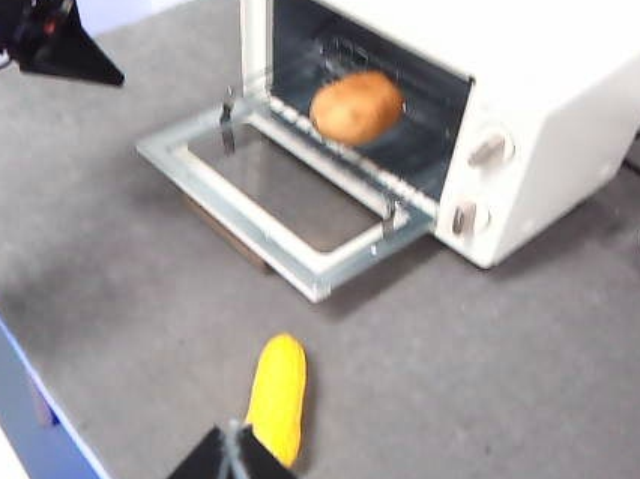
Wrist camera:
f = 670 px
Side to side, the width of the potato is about three inches.
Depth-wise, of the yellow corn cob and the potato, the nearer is the yellow corn cob.
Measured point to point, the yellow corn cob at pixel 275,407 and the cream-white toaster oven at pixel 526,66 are thirteen inches apart.
